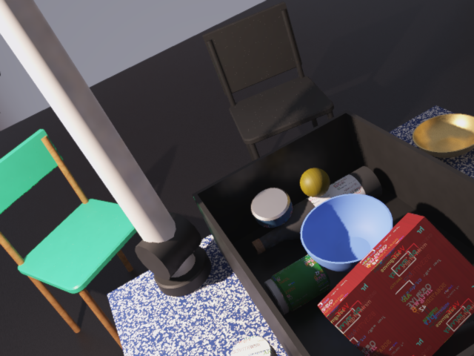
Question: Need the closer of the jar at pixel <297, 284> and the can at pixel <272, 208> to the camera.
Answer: the jar

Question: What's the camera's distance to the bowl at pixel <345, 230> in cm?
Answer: 96.4 centimeters

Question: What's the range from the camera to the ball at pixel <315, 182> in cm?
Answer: 100.3 centimeters

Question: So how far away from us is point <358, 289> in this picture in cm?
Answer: 70.5 centimeters

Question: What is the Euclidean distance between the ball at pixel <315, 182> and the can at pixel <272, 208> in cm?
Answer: 10.3 centimeters

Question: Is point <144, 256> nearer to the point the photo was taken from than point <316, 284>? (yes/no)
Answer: no

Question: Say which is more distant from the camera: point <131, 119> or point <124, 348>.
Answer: point <131, 119>

